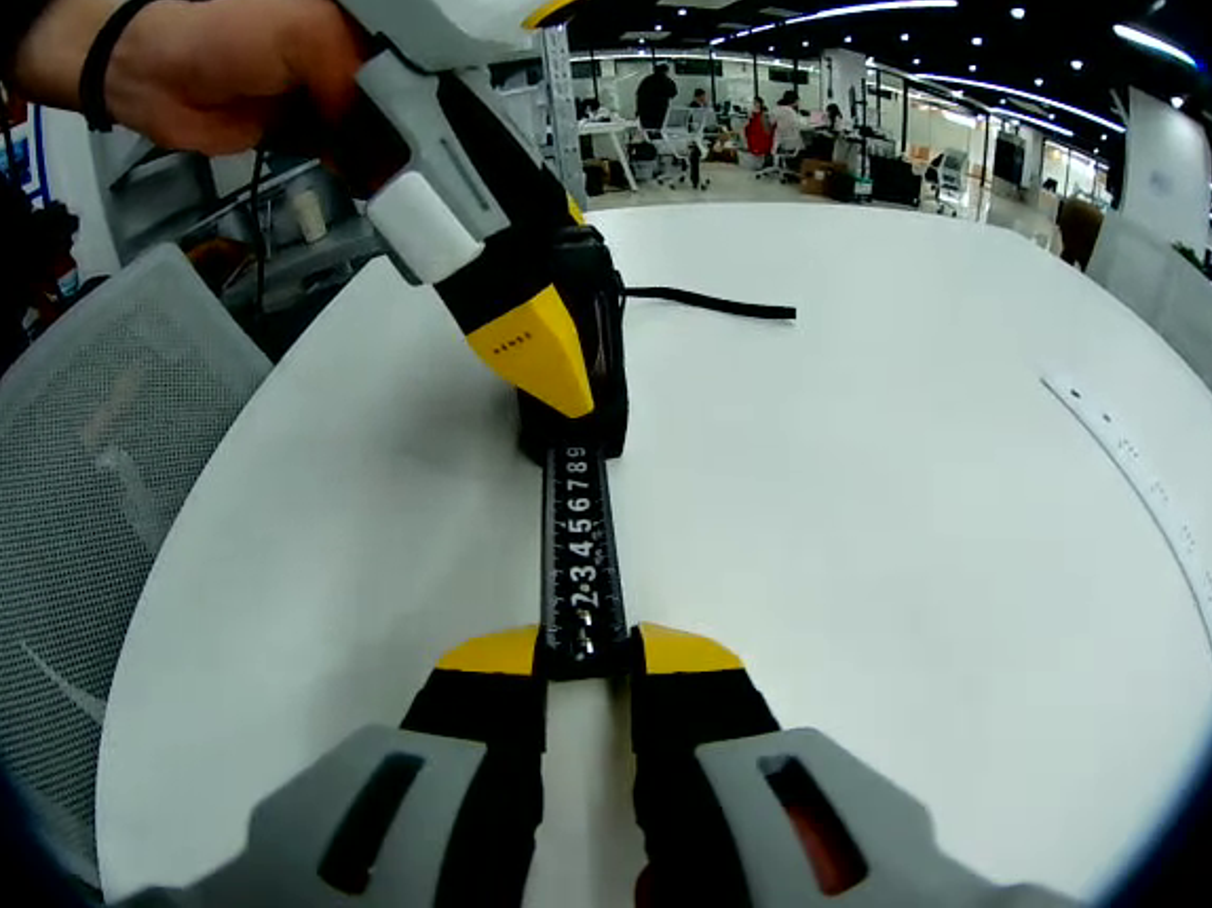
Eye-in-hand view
From the camera, how far is the black numbered blade? Roughly is fine. Tell me briefly.
Roughly 113 mm from the viewpoint.
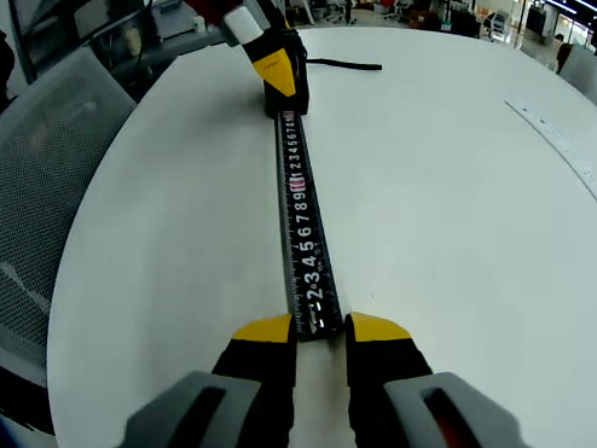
From the camera, how far is the black numbered blade? Roughly is fine. Tell me briefly.
Roughly 123 mm from the viewpoint.
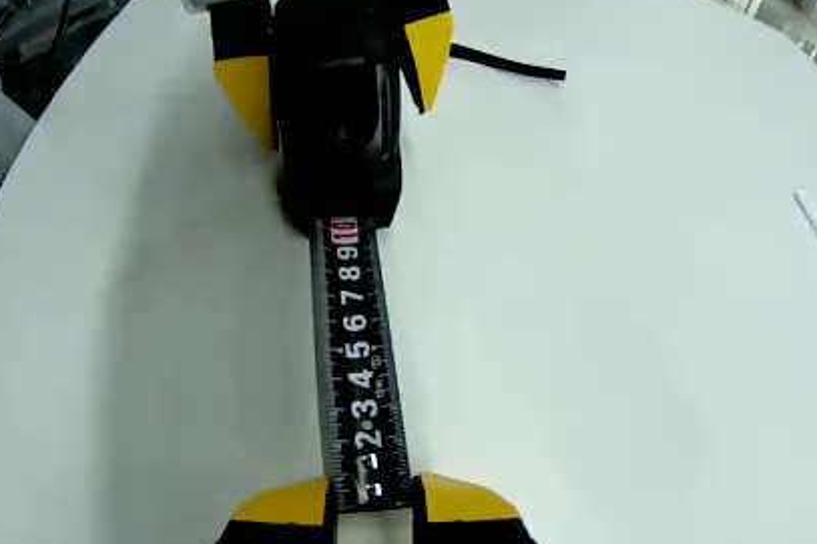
From the camera, how far is the black numbered blade? Roughly is fine. Tell me briefly.
Roughly 120 mm from the viewpoint.
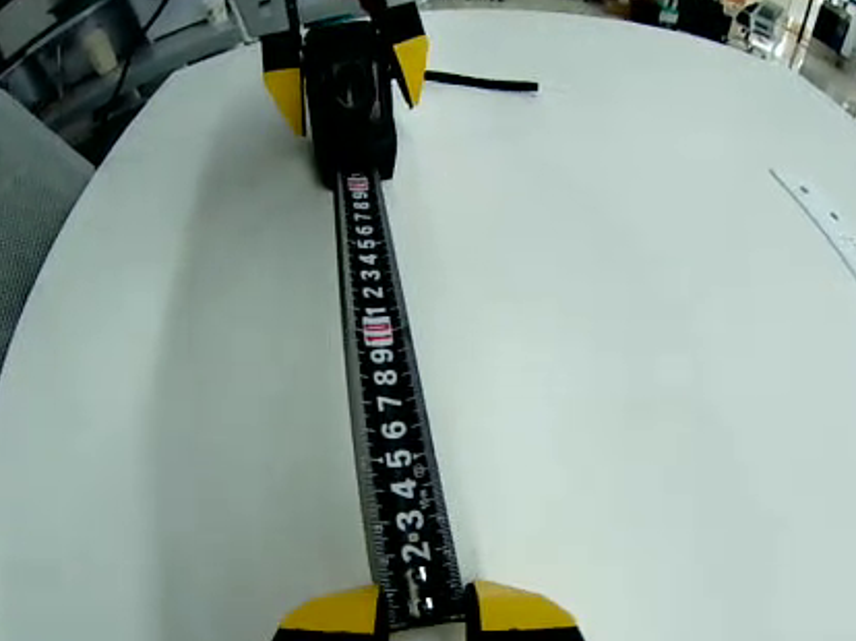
From the camera, how far is the black numbered blade? Roughly is fine. Tell me briefly.
Roughly 117 mm from the viewpoint.
